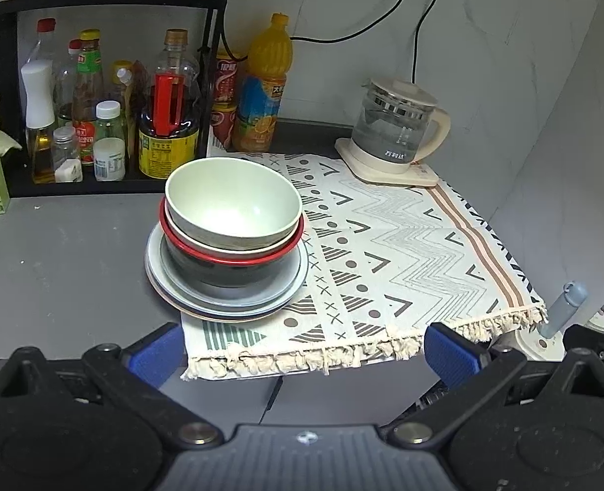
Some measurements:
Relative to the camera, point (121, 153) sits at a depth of 53.0 centimetres.
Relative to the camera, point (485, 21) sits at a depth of 72.4 centimetres.
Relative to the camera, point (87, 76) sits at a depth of 45.2 centimetres.
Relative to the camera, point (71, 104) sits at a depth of 51.7 centimetres.
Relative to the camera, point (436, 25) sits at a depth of 71.0 centimetres.
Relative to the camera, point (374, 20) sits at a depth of 67.2 centimetres.
